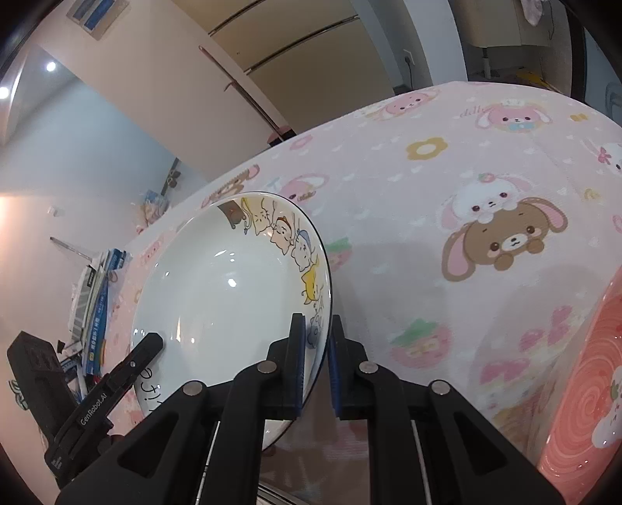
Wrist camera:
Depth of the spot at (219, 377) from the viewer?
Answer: 157 mm
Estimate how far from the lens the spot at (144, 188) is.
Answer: 2366 mm
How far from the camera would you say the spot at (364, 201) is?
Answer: 167 mm
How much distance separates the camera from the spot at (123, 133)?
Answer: 2074 mm
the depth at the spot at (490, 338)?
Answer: 92 mm
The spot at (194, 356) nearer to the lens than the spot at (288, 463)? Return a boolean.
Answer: false
